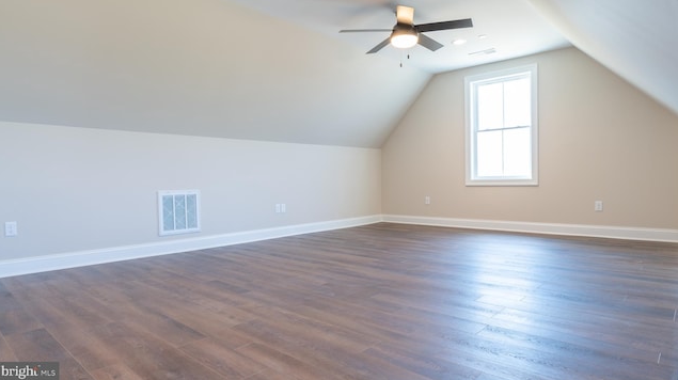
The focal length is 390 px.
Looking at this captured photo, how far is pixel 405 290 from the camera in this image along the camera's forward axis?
2763 mm

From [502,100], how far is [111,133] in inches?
205

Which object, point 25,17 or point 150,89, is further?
point 150,89

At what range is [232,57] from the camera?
3989mm

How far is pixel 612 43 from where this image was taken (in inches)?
114

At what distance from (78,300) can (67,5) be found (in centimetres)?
214

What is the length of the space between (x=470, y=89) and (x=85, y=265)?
18.1 ft

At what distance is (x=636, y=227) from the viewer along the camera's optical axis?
4.76 m

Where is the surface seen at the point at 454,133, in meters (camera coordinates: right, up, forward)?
(1.84, 0.90, 6.22)

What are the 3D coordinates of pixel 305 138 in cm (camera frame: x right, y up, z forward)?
(-50, 77, 581)

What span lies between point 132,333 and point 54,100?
2543 mm

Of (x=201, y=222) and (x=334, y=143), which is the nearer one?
(x=201, y=222)

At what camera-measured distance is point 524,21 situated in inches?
163

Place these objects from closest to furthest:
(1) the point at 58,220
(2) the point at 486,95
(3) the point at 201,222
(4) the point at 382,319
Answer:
(4) the point at 382,319
(1) the point at 58,220
(3) the point at 201,222
(2) the point at 486,95

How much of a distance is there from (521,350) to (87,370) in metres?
1.91

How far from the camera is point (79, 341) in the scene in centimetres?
197

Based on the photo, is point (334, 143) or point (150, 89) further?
point (334, 143)

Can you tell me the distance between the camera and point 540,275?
10.1ft

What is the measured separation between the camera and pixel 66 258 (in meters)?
3.69

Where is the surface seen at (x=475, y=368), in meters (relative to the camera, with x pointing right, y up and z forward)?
(0.57, -0.74, 1.61)

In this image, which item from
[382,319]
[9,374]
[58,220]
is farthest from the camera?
[58,220]

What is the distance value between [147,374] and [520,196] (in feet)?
17.4

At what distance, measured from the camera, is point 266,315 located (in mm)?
2313
